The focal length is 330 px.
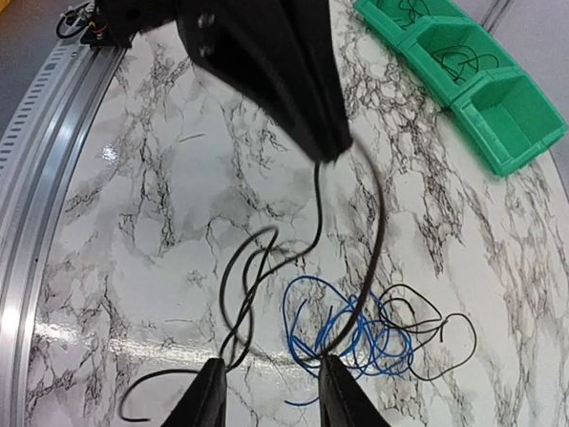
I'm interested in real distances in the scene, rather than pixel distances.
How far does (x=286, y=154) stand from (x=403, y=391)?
0.260 metres

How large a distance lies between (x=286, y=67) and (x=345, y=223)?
0.241 m

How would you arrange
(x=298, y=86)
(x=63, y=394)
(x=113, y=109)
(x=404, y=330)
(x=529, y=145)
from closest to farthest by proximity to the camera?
(x=298, y=86) < (x=63, y=394) < (x=404, y=330) < (x=113, y=109) < (x=529, y=145)

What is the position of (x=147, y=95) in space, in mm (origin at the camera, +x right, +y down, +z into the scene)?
(-161, -139, 348)

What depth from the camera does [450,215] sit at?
34.6 cm

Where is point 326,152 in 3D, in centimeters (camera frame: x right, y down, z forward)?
(1.4, -2.0, 10.5)

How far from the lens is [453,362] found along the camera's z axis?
274mm

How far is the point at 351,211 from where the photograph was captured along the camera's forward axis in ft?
1.065

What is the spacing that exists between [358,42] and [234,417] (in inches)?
20.28

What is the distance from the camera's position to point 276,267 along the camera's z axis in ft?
0.943

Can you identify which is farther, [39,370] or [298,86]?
[39,370]

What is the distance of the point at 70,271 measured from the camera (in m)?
0.249

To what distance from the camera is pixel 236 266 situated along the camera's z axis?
0.924 ft

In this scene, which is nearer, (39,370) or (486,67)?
(39,370)

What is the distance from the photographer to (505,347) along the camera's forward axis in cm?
28.8

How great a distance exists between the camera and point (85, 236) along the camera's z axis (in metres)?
0.266

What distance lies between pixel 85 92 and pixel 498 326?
55.8 cm

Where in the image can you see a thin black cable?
(455, 322)
